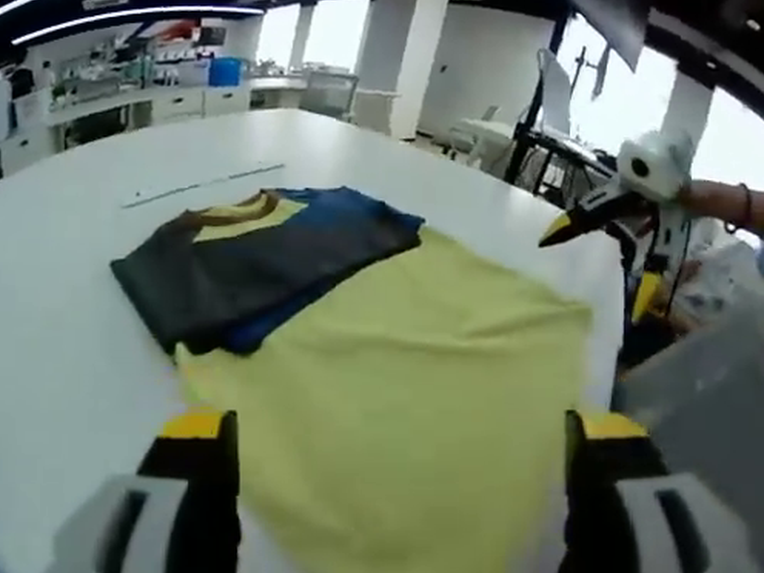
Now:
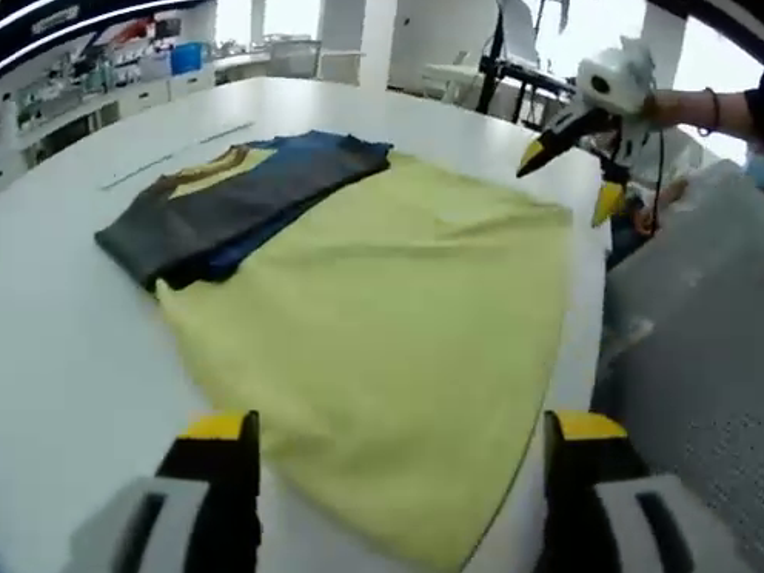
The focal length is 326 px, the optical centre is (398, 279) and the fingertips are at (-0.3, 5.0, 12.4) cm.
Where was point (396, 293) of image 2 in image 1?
[416, 395]
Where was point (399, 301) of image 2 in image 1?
[418, 404]
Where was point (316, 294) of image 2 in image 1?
[338, 388]
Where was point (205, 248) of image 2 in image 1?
[229, 318]
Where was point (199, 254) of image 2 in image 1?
[223, 324]
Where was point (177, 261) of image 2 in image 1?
[200, 327]
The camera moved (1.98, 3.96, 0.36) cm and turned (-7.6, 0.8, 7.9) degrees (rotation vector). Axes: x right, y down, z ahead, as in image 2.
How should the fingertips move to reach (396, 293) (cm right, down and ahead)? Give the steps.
In image 1: (416, 395)
Lens distortion: too large to triangulate
Estimated depth: about 21.8 cm
Right of the camera = (x - centre x) * depth / focal length = (396 - 398) * 21.8 / 326 = -0.1 cm
Down from the camera = (y - centre y) * depth / focal length = (293 - 279) * 21.8 / 326 = 0.9 cm
From the fingertips = (right, down, depth) - fingertips = (-0.1, 0.9, 21.8) - (-0.3, 5.0, 12.4) = (0.2, -4.1, 9.4) cm
Between the fingers? no
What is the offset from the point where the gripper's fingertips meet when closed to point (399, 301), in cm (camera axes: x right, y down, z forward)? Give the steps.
In image 1: (418, 404)
Lens distortion: too large to triangulate
Estimated depth: about 21.4 cm
Right of the camera = (x - centre x) * depth / focal length = (399 - 398) * 21.4 / 326 = 0.1 cm
Down from the camera = (y - centre y) * depth / focal length = (301 - 279) * 21.4 / 326 = 1.4 cm
From the fingertips = (right, down, depth) - fingertips = (0.1, 1.4, 21.4) - (-0.3, 5.0, 12.4) = (0.4, -3.6, 9.0) cm
Between the fingers? no
